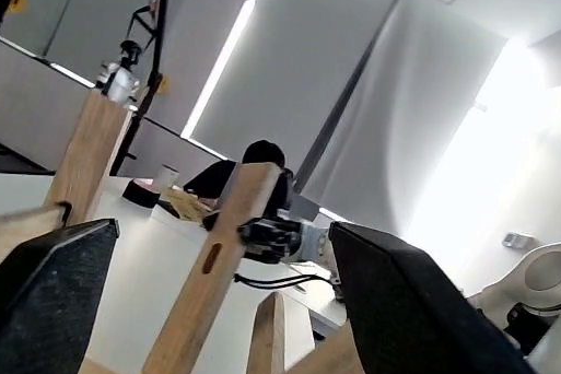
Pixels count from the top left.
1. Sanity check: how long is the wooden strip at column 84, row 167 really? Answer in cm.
8.3 centimeters, roughly.
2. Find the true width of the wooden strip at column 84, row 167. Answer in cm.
Something like 3.7 centimeters.
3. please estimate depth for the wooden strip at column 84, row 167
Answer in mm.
That's 253 millimeters.
